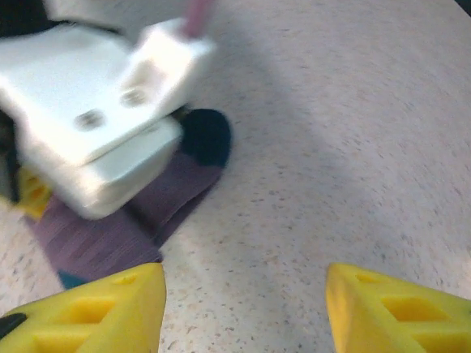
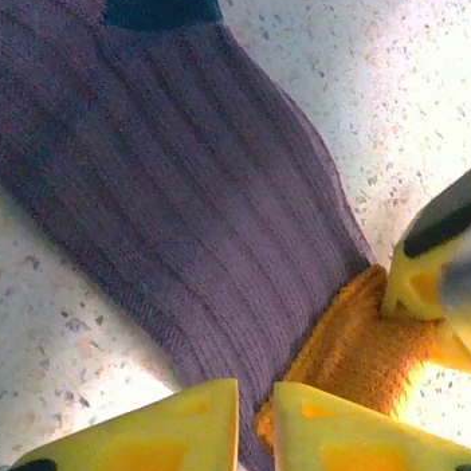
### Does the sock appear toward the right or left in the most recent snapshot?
left

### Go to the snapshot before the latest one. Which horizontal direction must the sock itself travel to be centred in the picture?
right

